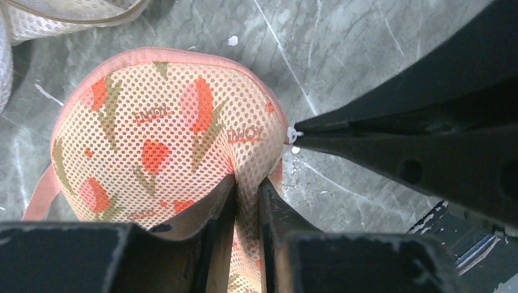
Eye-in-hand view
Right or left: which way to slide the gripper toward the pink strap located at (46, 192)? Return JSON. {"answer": "left"}
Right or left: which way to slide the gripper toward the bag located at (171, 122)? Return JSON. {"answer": "left"}
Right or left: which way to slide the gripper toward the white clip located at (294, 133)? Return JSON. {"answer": "right"}
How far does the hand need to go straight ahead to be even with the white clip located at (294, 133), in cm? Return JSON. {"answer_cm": 1.7}
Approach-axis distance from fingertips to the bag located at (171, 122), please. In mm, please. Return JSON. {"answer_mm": 24}
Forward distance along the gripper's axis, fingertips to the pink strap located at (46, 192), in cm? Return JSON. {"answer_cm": 2.3}
